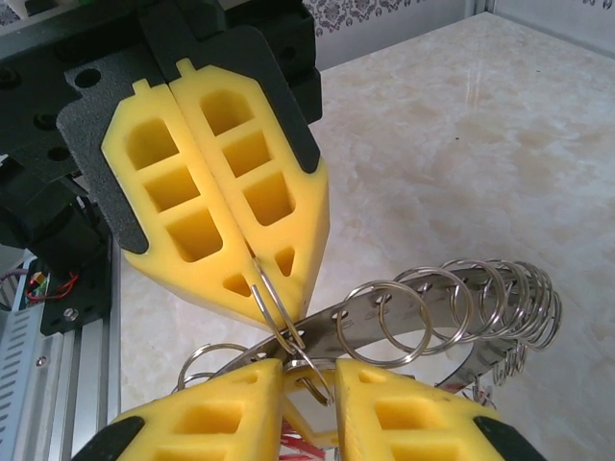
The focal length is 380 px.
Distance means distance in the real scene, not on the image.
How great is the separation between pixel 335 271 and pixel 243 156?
286 mm

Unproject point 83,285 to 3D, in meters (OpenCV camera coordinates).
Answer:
(-0.248, 0.056, 0.413)

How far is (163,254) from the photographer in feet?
0.274

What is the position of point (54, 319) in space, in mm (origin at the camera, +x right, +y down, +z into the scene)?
(-263, 88, 389)

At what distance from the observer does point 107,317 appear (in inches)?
15.38

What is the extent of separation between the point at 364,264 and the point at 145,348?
0.732 ft

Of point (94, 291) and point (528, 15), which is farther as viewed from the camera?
point (528, 15)

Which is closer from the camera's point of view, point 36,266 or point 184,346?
point 184,346

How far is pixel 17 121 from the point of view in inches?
3.92

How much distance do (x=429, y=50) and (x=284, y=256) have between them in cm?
67.2

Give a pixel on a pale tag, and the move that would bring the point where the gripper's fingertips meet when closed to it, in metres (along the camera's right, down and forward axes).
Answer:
[306, 412], offset (-0.001, 0.019, 0.021)

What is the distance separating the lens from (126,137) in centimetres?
8.6

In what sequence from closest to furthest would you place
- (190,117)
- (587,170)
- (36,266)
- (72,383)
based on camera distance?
1. (190,117)
2. (72,383)
3. (587,170)
4. (36,266)

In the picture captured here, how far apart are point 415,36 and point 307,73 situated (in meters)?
0.717

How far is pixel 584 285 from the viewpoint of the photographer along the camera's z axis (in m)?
0.311

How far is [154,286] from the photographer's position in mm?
404

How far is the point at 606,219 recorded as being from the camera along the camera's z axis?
0.349 meters

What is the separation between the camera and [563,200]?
374mm
